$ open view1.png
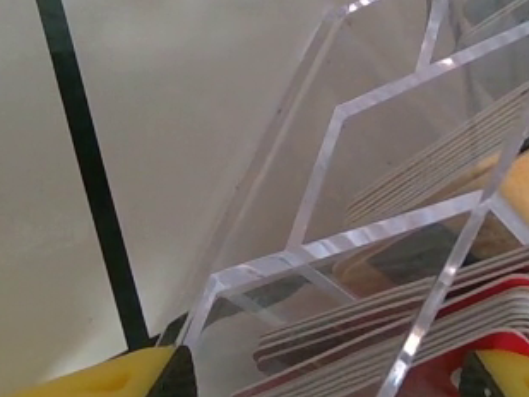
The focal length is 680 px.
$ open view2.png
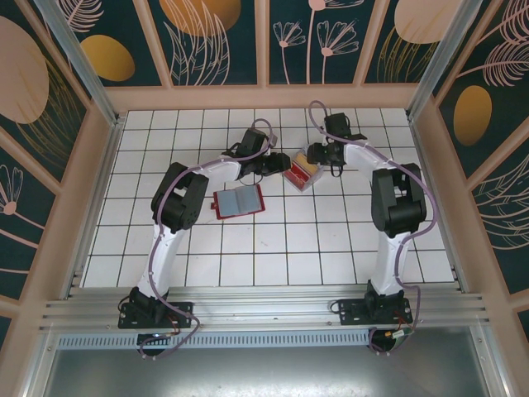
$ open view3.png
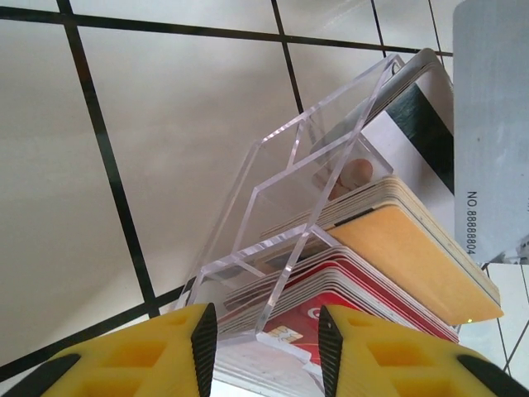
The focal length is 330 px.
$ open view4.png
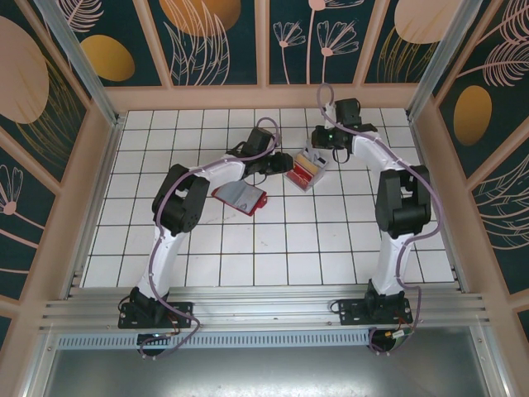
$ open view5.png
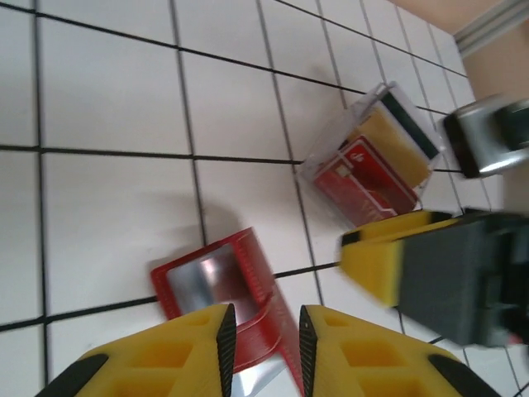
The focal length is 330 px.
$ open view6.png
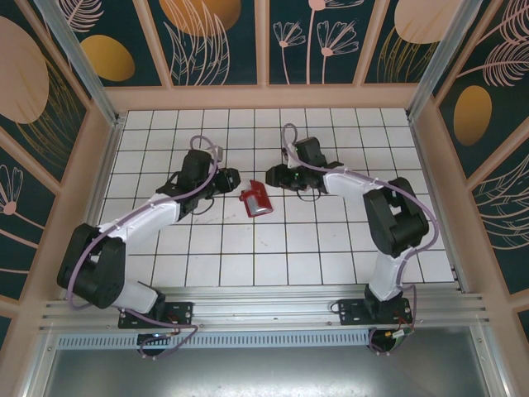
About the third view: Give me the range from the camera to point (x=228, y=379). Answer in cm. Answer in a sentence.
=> The range from the camera to point (x=228, y=379) is 12.4 cm.
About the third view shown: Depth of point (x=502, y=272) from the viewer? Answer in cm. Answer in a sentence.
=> Seen from the camera, point (x=502, y=272) lies at a depth of 33.1 cm.
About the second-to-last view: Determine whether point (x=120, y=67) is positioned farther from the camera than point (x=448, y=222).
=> Yes
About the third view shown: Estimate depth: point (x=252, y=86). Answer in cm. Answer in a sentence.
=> Point (x=252, y=86) has a depth from the camera of 15.2 cm.
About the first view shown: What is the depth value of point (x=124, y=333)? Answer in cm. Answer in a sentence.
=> From where the picture was taken, point (x=124, y=333) is about 11.2 cm away.
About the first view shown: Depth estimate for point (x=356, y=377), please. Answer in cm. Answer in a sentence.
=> The range from the camera to point (x=356, y=377) is 10.0 cm.
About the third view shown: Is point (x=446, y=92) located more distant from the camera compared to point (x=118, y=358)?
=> Yes
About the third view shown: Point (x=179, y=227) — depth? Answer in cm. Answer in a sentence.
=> From where the picture was taken, point (x=179, y=227) is about 12.3 cm away.
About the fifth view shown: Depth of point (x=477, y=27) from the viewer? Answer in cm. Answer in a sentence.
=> The camera is separated from point (x=477, y=27) by 64.8 cm.
